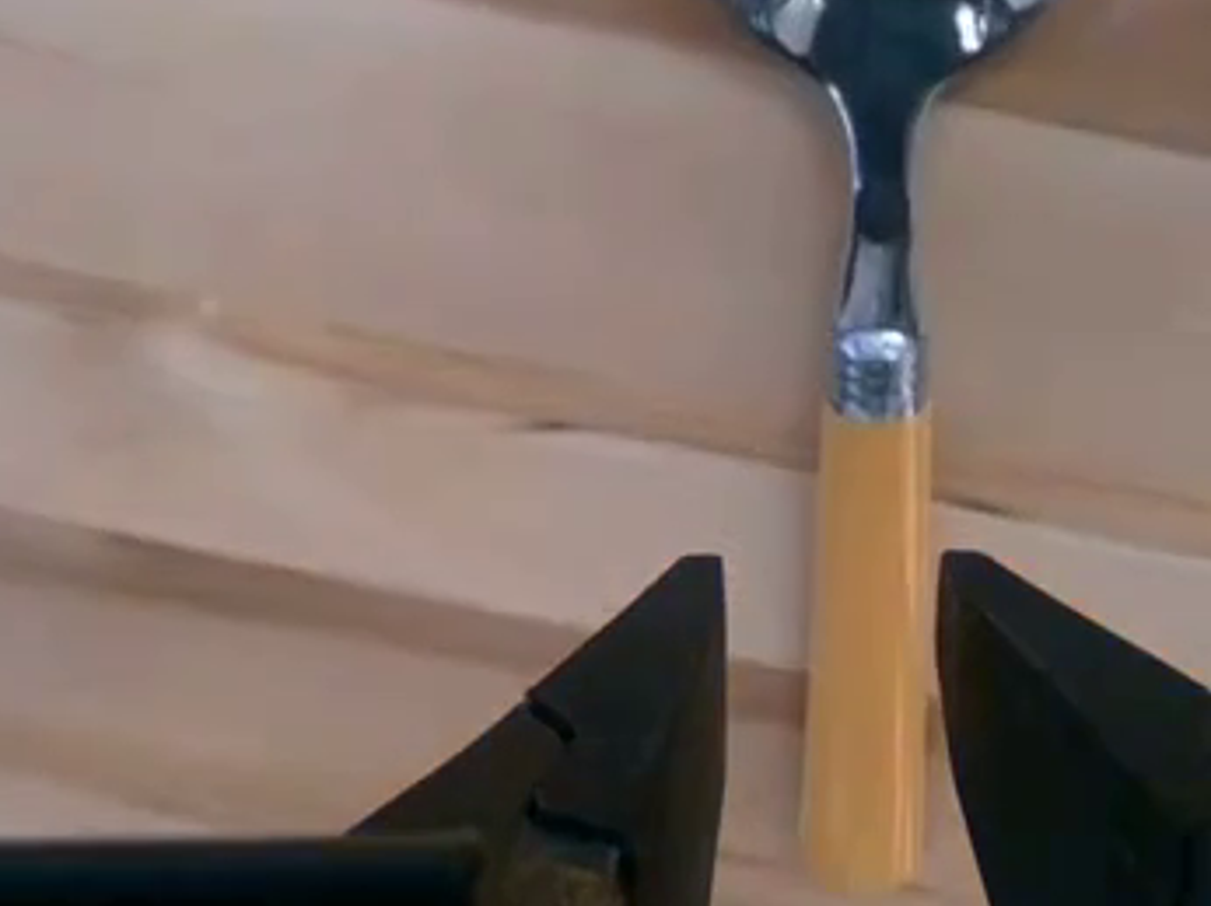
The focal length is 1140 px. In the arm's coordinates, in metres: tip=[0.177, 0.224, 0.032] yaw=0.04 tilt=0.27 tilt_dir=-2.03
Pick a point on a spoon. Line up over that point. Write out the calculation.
Spoon: at (873, 299)
Where the gripper would land: (850, 375)
Gap right in the picture ≈ 0.002 m
Gap up in the picture ≈ 0.010 m
Picture right, in the arm's axes = (cos(yaw), sin(yaw)) = (cos(0.04), sin(0.04)) = (0.999, 0.040)
Picture up, in the arm's axes = (-sin(yaw), cos(yaw)) = (-0.040, 0.999)
Move = gap right × picture right + gap up × picture up = 0.002 × (0.999, 0.040) + 0.010 × (-0.040, 0.999) = (0.002, 0.010) m
Target = tip + move = (0.177, 0.224) + (0.002, 0.010) = (0.179, 0.234) m
Length of the move = √(0.002² + 0.010²) = 0.010 m
Lined up already (within 0.02 m)? 0.010 < 0.02, so yes
